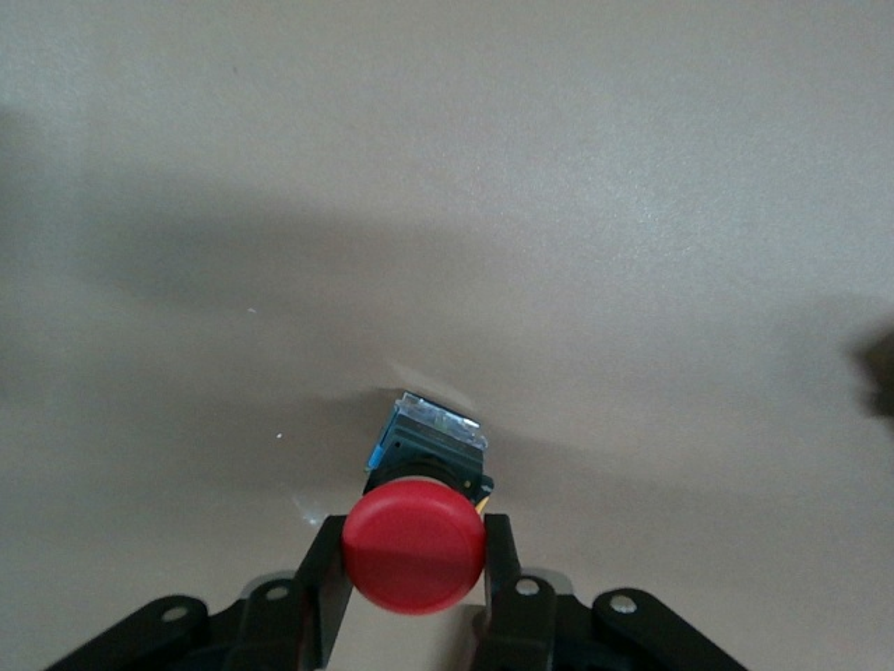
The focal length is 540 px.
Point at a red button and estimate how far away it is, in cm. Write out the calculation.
Position in the image: (414, 534)
Endpoints: (413, 481), (413, 612)
Apparent span = 612 - 481 = 131 px
Physical span ~ 3.8 cm
Distance from the camera = focal length * physical span / apparent span = 540 * 3.8 / 131 = 15.7 cm
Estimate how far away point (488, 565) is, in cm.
13.3
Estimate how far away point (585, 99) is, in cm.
19.0
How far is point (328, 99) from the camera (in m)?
0.187
